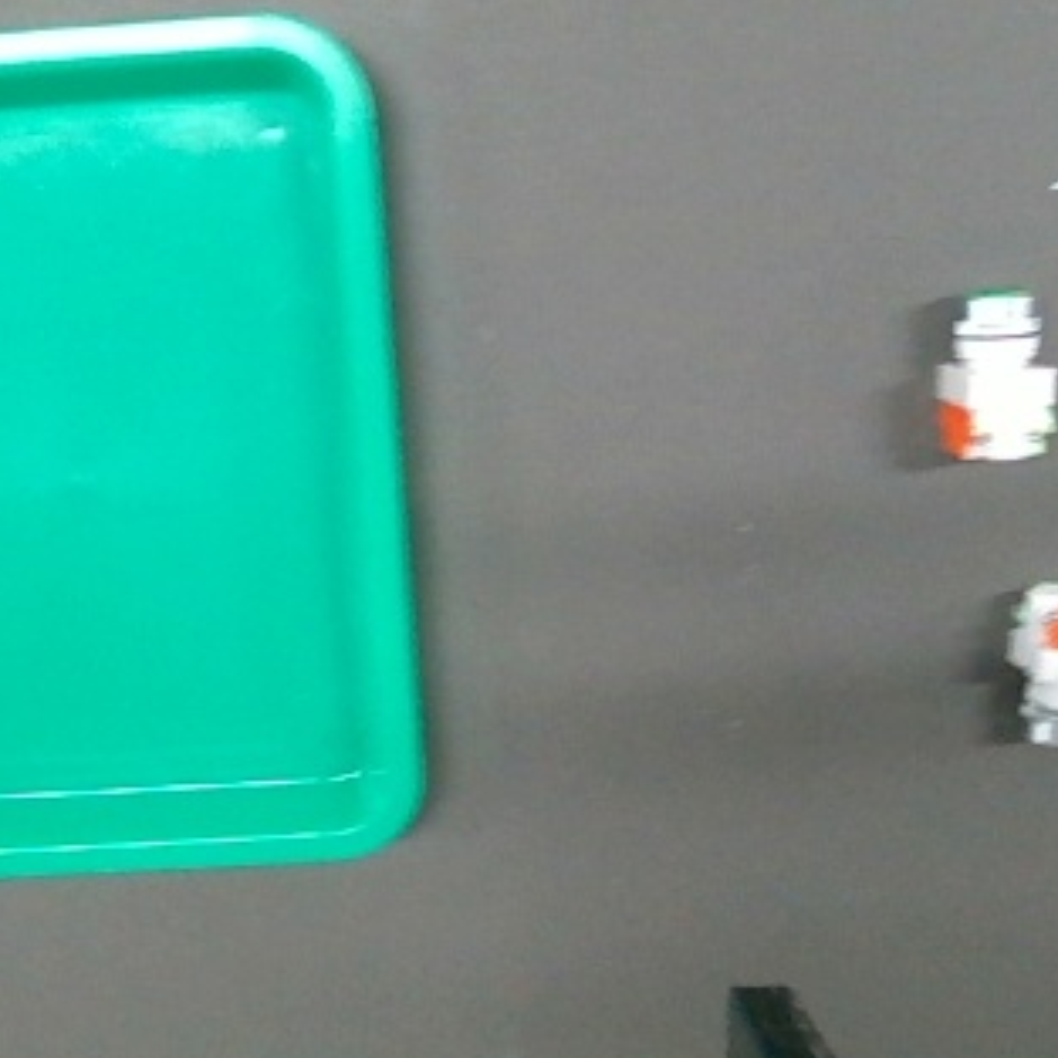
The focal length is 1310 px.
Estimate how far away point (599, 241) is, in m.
0.51
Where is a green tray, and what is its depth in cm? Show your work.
Position in the image: (35, 299)
Edges: (7, 37), (68, 869)
Size in pixels = sqrt((68 - 7)^2 + (869 - 37)^2) = 834 px
Physical size: about 33.1 cm
Depth = focal length * physical size / size in pixels = 1310 * 33.1 / 834 = 52.0 cm
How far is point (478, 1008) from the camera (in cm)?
60.5
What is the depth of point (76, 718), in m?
0.56
